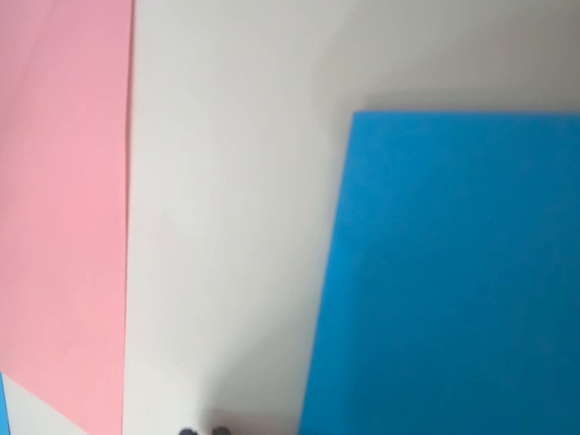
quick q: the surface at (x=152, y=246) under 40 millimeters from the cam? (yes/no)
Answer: No
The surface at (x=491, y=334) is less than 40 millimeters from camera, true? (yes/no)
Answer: No
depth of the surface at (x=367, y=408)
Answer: Roughly 79 millimeters
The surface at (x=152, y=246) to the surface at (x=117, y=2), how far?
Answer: Roughly 69 millimeters
